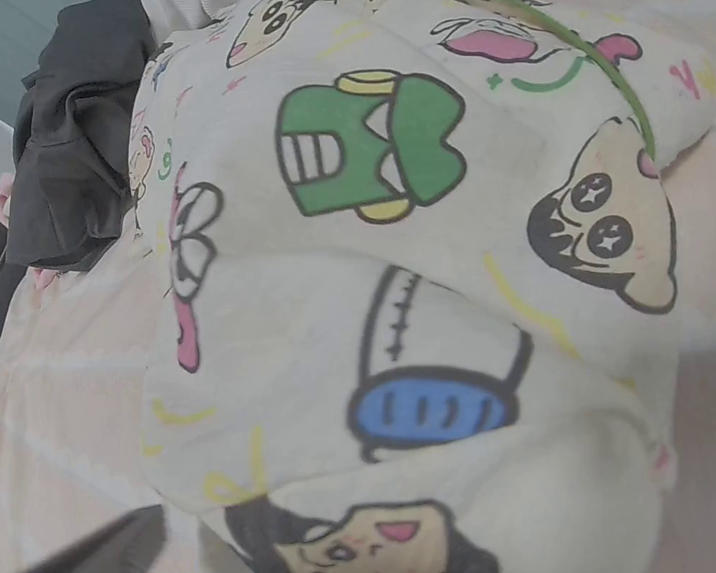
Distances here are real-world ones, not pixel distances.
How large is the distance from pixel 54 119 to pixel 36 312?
0.989 ft

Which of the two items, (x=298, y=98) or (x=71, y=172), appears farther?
(x=71, y=172)

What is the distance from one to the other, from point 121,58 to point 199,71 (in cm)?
21.3

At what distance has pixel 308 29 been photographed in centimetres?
11.0

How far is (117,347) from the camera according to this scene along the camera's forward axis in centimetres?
21.9

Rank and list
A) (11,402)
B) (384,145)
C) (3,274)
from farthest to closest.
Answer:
(3,274), (11,402), (384,145)

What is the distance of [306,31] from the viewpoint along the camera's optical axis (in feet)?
0.36

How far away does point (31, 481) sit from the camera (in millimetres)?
206

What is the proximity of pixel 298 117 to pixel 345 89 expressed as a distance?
1.6 centimetres

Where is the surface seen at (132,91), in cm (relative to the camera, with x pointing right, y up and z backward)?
(-19.6, 18.2, -27.5)

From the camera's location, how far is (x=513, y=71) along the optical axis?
0.11 m

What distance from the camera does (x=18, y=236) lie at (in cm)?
26.7

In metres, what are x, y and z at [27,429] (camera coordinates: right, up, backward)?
(-0.312, -0.134, -0.249)

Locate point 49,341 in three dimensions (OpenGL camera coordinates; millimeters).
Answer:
(-320, -53, -300)

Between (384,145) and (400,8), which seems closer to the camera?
(384,145)

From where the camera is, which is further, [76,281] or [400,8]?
[76,281]

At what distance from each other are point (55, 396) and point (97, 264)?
135 mm

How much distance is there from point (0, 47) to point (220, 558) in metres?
2.24

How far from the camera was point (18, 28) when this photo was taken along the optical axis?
40.33 inches

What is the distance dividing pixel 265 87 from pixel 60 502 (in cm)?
27.9

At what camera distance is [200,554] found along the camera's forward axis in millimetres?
115

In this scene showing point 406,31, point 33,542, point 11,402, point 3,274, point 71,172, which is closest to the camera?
point 406,31

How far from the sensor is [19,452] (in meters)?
0.24
